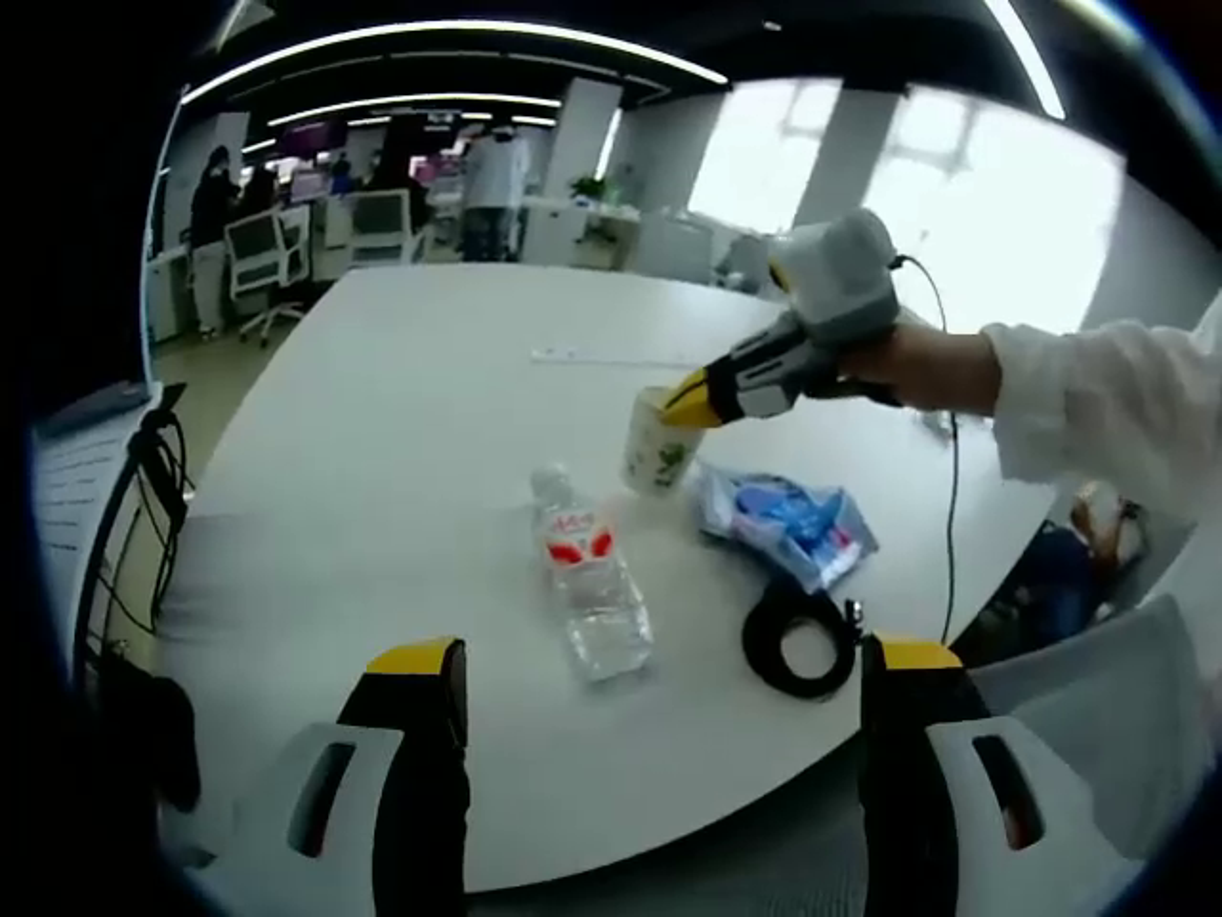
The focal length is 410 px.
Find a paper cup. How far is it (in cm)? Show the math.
Position in the image: (659, 449)
Opposite edges: (629, 436), (696, 449)
Span in pixels = sqrt((696 - 629)^2 + (449 - 436)^2) = 68 px
Real span: about 5.6 cm
Depth = focal length * real span / span in pixels = 410 * 5.6 / 68 = 33.8 cm
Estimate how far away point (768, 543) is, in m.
0.34
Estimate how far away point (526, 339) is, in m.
0.61
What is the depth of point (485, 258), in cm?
245.6
